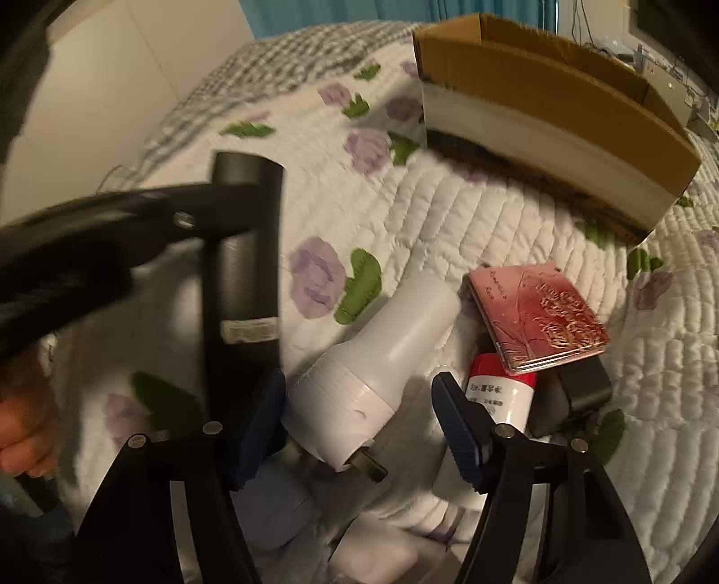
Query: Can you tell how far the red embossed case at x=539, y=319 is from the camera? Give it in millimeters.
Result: approx. 113 mm
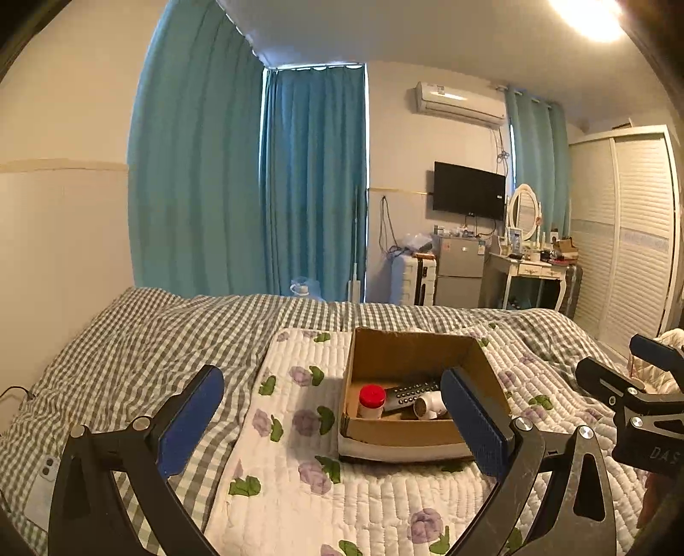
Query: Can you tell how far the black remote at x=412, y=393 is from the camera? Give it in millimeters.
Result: approx. 395 mm
